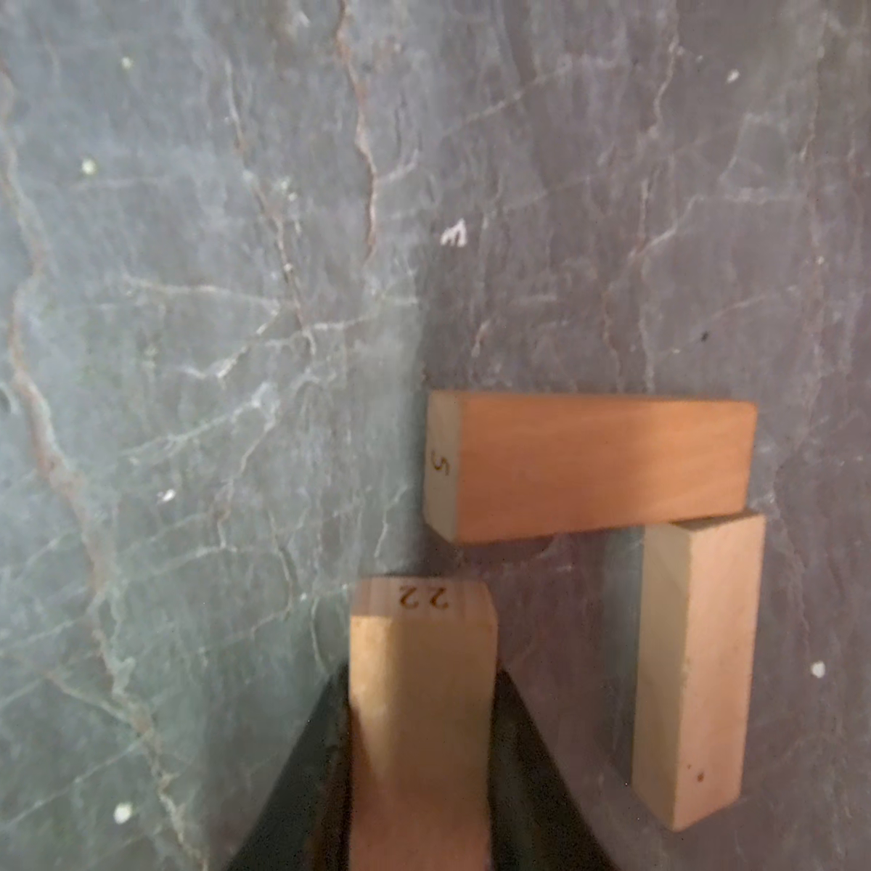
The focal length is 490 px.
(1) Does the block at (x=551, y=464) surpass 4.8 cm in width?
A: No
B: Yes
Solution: A
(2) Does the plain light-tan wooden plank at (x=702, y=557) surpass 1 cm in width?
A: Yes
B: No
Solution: A
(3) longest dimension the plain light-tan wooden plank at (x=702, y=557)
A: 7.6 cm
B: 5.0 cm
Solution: A
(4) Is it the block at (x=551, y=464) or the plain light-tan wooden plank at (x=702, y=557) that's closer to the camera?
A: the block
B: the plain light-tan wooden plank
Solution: A
